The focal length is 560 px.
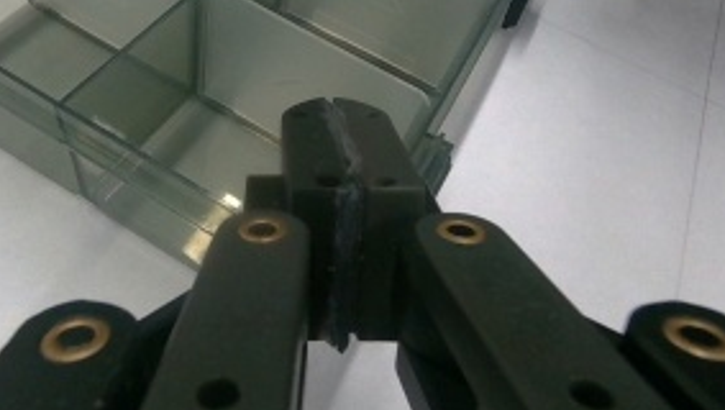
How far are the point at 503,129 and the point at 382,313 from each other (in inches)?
4.70

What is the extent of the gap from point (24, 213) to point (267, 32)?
0.249 feet

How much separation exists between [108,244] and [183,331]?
91mm

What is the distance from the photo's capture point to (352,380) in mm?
131

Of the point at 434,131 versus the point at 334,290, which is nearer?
the point at 334,290

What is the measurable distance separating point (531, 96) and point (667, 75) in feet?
0.210

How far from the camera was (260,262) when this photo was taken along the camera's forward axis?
0.065m

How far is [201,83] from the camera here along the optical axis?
15.4cm

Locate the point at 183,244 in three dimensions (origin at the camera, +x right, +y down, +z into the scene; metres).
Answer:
(-0.042, 0.009, 0.127)

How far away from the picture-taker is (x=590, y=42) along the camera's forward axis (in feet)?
0.743

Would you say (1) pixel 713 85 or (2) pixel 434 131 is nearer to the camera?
(2) pixel 434 131

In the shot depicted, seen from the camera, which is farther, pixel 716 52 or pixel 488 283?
pixel 716 52

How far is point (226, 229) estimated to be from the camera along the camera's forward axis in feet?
0.234

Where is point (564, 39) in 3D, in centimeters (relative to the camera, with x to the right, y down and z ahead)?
(7.7, -6.4, 22.3)

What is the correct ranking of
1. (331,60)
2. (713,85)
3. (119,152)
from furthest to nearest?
1. (713,85)
2. (331,60)
3. (119,152)

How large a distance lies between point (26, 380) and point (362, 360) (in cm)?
9.4

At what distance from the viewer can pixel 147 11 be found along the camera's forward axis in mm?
143

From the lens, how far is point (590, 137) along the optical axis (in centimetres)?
19.7

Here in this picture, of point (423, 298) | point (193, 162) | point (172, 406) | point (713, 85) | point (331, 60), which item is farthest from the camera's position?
point (713, 85)

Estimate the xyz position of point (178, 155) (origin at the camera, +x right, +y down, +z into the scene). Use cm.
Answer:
(-5.1, -1.4, 14.9)

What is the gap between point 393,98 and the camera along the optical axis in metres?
0.128

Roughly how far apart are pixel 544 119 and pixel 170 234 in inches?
5.19

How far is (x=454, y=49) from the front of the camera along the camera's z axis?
170mm
